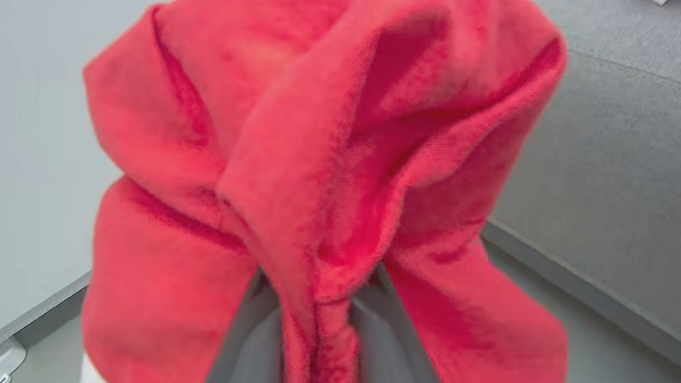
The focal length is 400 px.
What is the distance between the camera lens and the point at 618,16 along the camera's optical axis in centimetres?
35.1

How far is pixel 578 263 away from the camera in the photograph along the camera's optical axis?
420 millimetres

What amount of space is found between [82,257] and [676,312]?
697 millimetres

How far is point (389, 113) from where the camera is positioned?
0.08 m

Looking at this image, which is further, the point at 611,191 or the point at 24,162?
the point at 24,162

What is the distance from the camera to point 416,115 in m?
0.08

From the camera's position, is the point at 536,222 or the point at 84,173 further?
the point at 84,173

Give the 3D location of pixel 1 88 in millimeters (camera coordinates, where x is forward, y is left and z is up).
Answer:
(405, 354, 108)

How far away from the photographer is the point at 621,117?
328 millimetres

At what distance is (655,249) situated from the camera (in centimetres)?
34.5

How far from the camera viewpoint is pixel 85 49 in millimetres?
443

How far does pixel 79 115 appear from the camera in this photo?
468mm

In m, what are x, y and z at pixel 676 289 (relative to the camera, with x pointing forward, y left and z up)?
(0.346, -0.295, -0.086)

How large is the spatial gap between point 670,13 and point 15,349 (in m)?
0.87

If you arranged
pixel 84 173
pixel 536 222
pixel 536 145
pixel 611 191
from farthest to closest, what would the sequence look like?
pixel 84 173, pixel 536 222, pixel 536 145, pixel 611 191

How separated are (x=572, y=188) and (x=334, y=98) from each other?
38.2cm

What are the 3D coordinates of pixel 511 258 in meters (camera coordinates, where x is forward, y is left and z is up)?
(0.580, -0.247, -0.097)

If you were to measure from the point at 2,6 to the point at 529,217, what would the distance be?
0.58 metres

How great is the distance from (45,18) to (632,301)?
657 mm

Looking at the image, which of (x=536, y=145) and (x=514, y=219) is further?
(x=514, y=219)

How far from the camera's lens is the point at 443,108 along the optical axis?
0.08 metres

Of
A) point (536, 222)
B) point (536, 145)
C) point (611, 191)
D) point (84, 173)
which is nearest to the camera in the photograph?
point (611, 191)

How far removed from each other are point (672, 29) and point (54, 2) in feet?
1.87
